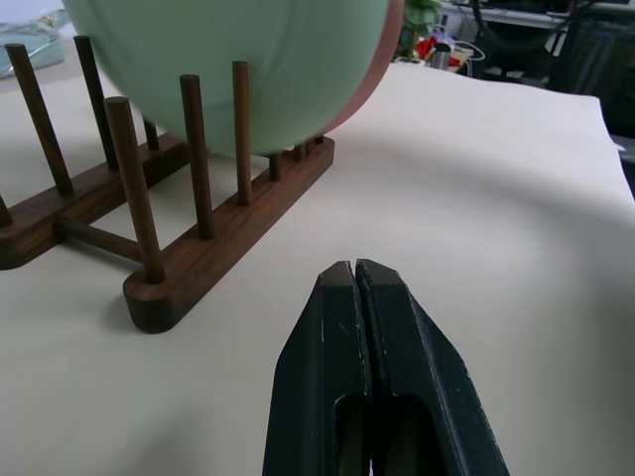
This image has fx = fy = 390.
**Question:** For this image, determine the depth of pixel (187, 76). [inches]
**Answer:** ~6.3 inches

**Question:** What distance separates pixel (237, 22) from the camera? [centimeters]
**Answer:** ~18.6 centimeters

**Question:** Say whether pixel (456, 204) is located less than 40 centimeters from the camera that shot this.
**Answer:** yes

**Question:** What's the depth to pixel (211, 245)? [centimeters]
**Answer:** ~20.1 centimeters

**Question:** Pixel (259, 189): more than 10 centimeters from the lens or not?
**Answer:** yes

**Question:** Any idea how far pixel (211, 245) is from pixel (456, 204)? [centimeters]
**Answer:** ~18.3 centimeters

